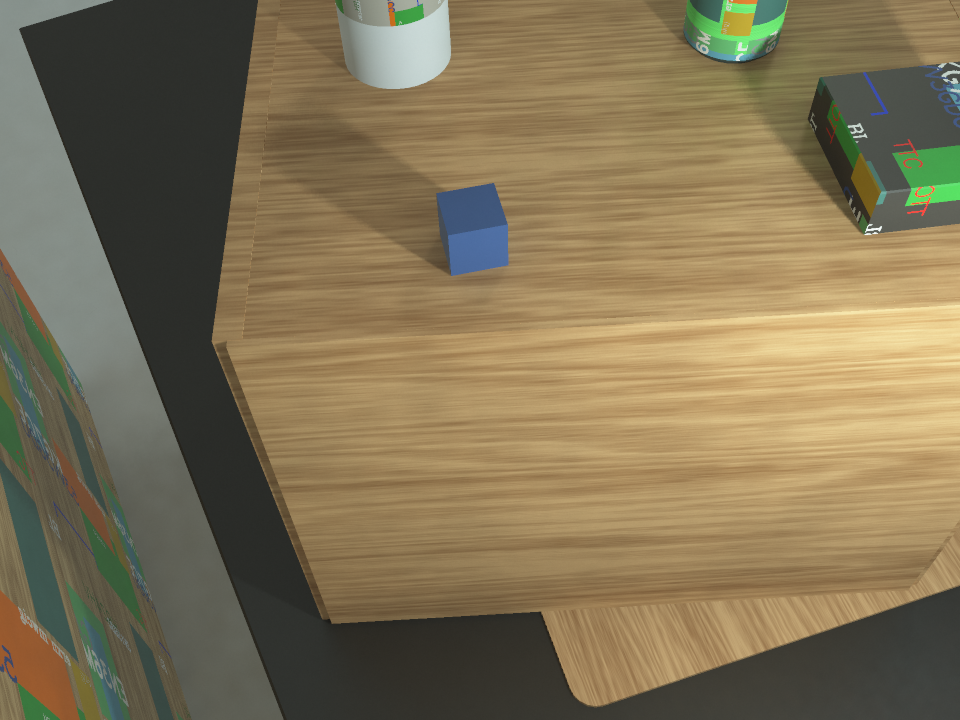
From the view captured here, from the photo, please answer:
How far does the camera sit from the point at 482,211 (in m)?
0.466

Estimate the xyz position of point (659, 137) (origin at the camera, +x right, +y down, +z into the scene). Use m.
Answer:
(0.093, -0.115, 0.532)

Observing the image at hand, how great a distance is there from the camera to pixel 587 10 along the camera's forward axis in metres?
0.599

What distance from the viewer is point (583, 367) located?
1.590 feet

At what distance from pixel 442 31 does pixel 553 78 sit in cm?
6.5

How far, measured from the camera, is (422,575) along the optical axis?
660 millimetres

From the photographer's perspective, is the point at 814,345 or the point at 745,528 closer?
the point at 814,345

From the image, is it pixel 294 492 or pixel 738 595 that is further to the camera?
pixel 738 595

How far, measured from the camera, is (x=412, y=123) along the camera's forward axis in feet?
1.787

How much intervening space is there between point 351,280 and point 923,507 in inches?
14.79

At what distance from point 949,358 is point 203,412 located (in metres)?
0.562

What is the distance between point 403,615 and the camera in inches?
27.95

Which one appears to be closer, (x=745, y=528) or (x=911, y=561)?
(x=745, y=528)

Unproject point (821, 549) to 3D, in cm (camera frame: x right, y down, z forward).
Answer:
(21.9, 12.1, 65.7)

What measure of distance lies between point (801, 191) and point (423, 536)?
0.956 ft

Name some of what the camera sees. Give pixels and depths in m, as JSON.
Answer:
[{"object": "cube", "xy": [473, 229], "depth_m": 0.460}]

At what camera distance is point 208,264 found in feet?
3.033

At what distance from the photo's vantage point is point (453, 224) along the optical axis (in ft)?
1.515
